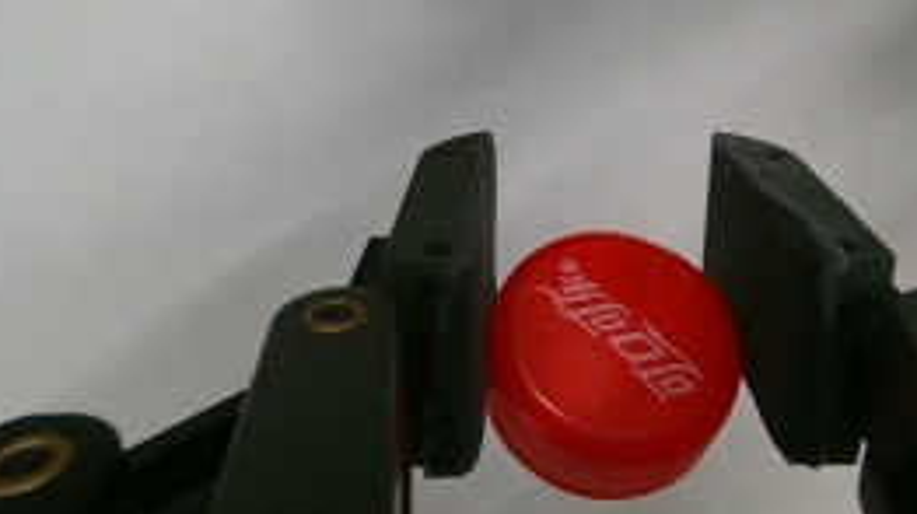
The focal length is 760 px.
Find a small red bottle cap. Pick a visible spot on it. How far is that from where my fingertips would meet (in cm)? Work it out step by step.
Where the fingertips would meet: pixel (618, 235), depth ≈ 11.2 cm
Small red bottle cap: pixel (614, 351), depth ≈ 7.9 cm
Forward = object depth − fingertip depth = 7.9 − 11.2 = -3.3 cm
Right of the fingertips ≈ -0.4 cm
Down from the fingertips ≈ 1.0 cm
Straight-line distance = √(forward² + right² + down²) = √((-3.3)² + (-0.4)² + 1.0²) = 3.5 cm
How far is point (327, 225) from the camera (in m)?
0.152
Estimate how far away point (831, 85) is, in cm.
19.1
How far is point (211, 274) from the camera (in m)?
0.144
